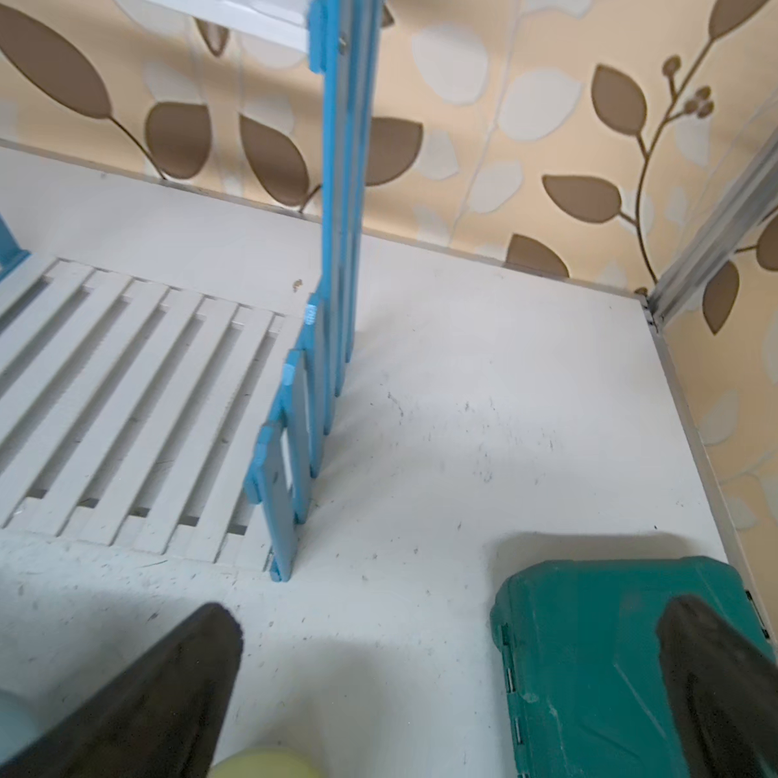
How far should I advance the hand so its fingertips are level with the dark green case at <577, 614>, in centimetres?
13.0 cm.

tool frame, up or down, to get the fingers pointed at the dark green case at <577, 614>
Down.

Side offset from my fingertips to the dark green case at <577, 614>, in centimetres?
8.6 cm right.

